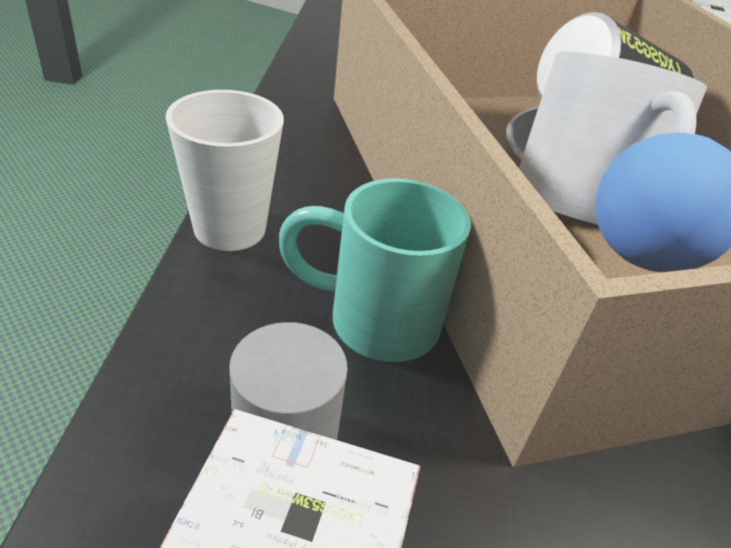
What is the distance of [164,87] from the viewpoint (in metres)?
2.33

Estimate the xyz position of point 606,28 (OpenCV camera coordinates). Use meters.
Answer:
(0.172, -0.175, 0.445)

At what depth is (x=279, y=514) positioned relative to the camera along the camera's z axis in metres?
0.21

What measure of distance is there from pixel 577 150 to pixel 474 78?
0.905ft

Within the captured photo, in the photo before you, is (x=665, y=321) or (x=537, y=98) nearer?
(x=665, y=321)

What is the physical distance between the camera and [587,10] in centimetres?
59.3

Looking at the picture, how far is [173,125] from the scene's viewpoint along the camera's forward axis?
0.36 m

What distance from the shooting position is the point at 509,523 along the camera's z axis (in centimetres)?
29.3

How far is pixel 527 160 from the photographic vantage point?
0.39 meters

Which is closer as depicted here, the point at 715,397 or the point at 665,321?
the point at 665,321

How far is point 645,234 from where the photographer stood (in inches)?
10.94

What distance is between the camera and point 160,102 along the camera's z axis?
224.0 cm

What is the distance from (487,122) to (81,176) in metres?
1.60

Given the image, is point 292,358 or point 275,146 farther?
point 275,146

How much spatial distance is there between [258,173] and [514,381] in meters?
0.19

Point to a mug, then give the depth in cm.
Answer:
[600, 123], 35.4 cm

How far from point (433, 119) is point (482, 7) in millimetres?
252

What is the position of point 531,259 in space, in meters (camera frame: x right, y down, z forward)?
(0.075, -0.007, 0.280)
